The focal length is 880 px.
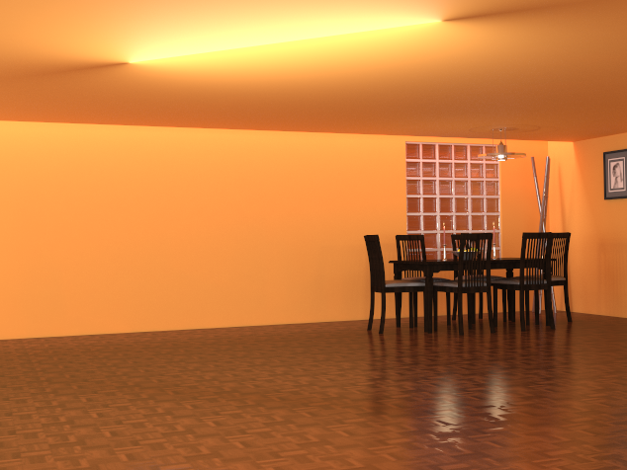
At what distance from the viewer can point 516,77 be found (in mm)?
5156

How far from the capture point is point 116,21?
12.5 feet

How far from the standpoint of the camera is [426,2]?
3.51 m

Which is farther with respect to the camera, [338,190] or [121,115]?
[338,190]

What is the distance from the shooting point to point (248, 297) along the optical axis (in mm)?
7932

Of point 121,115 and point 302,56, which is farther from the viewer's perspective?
point 121,115

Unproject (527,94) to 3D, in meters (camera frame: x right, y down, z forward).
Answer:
(1.43, -0.94, 5.76)

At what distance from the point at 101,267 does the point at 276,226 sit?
1583mm

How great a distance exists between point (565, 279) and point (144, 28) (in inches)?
196

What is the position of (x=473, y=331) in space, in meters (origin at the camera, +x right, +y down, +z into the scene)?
(1.30, 0.79, 7.10)

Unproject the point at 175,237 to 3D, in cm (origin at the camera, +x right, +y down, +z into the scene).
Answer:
(-120, 2, 771)

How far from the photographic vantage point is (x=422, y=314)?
8.55 meters

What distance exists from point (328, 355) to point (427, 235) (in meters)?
3.10

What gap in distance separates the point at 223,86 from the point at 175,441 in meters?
2.64

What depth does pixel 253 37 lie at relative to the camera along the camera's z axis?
4095mm

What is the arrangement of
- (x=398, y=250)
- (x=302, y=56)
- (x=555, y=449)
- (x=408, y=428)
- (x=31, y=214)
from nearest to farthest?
(x=555, y=449)
(x=408, y=428)
(x=302, y=56)
(x=31, y=214)
(x=398, y=250)

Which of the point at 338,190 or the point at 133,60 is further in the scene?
the point at 338,190

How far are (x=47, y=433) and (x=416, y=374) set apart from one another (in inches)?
82.5

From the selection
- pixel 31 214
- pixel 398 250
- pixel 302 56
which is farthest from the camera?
pixel 398 250

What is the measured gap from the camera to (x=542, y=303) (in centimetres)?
904

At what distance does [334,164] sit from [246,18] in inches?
178

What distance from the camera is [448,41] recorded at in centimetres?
421

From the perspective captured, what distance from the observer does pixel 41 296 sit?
7.32 m
